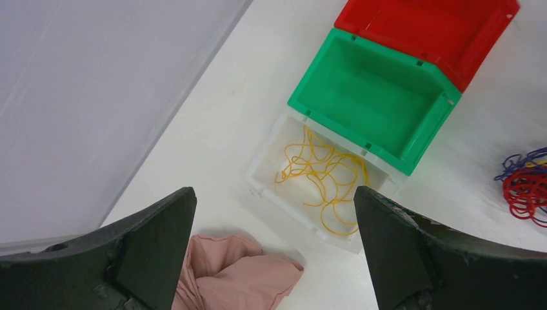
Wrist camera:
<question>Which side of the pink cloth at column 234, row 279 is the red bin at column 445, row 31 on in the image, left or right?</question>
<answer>right</answer>
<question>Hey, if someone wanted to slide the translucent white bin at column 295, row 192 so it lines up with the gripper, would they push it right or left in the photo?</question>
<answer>left</answer>
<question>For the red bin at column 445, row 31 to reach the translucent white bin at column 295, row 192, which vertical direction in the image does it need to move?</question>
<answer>down</answer>
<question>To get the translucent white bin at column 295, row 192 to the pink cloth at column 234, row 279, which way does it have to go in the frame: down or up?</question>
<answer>down</answer>
